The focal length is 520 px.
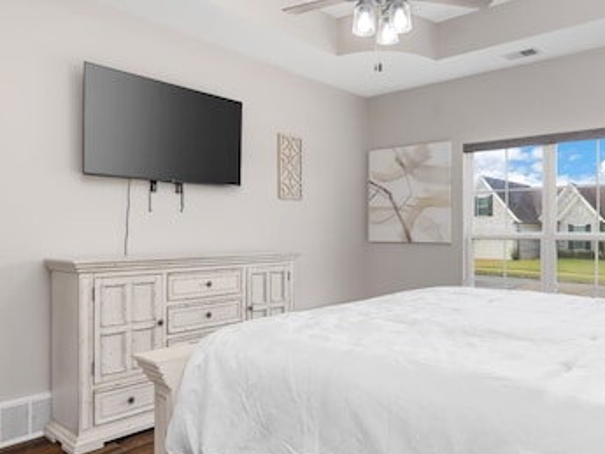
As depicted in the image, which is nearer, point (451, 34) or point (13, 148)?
point (13, 148)

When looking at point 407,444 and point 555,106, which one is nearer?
point 407,444

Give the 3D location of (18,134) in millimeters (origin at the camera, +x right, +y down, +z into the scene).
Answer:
(-1549, -513, 3087)

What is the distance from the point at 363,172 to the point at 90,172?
2.73 meters

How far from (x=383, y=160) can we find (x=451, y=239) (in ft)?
3.53

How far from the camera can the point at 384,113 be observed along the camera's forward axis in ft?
16.8

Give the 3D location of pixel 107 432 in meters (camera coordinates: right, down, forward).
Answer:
(-1.03, 1.11, 2.93)

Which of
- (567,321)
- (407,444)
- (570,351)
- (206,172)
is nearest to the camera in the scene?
(407,444)

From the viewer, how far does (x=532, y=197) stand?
4204 mm

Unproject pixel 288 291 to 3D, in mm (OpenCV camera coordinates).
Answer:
(-84, 482, 3855)

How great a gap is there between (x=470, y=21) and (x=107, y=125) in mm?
2712

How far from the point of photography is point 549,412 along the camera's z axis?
3.30 ft

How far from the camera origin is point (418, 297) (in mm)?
2552

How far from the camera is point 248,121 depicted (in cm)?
423

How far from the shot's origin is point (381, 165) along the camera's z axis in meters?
5.08

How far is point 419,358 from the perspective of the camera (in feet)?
4.48

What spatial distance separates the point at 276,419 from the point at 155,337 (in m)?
1.83

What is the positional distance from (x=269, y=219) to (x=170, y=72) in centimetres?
137

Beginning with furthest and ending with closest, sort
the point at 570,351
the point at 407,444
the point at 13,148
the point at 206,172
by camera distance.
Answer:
the point at 206,172, the point at 13,148, the point at 570,351, the point at 407,444

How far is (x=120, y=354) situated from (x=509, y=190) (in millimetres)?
3280

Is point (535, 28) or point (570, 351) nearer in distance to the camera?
point (570, 351)

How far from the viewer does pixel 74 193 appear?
10.8ft

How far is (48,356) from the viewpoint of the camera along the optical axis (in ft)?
10.5
